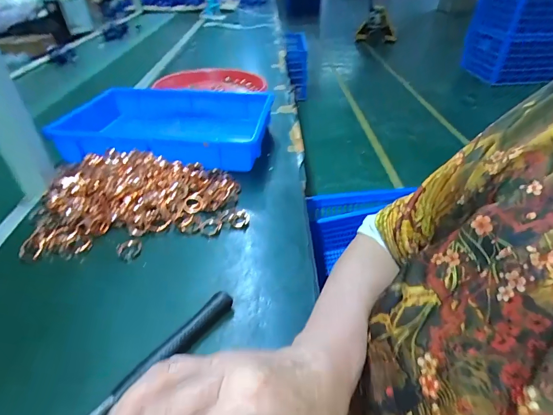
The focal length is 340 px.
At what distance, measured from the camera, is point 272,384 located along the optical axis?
169 millimetres

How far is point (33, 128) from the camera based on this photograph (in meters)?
0.499

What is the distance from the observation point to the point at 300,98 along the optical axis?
251.2 cm

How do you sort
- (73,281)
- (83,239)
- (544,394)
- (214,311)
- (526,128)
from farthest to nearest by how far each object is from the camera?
(83,239) > (73,281) > (214,311) > (526,128) > (544,394)

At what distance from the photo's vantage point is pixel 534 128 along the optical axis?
0.674ft

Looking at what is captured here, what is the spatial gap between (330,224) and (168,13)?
1511 mm

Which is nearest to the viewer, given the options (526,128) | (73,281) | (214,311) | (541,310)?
(541,310)

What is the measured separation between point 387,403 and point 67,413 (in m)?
0.265

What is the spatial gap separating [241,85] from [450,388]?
0.869 m

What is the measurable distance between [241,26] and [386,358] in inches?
65.40

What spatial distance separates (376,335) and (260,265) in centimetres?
19.9

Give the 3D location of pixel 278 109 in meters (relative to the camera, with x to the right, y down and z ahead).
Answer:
(0.004, -0.234, 0.802)

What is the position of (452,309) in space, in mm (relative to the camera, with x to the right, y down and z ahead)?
(101, 59, 194)

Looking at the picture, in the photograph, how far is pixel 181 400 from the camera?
0.165 meters

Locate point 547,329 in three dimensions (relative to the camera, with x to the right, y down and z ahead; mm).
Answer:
(124, 56, 154)

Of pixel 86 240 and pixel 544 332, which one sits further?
pixel 86 240

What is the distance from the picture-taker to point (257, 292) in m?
0.381

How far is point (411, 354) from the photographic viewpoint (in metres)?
0.207

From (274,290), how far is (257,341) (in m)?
0.066

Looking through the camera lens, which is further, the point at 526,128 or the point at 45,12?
the point at 45,12

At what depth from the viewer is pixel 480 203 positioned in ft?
0.744

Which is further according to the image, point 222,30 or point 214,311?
point 222,30

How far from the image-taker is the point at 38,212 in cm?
47.0
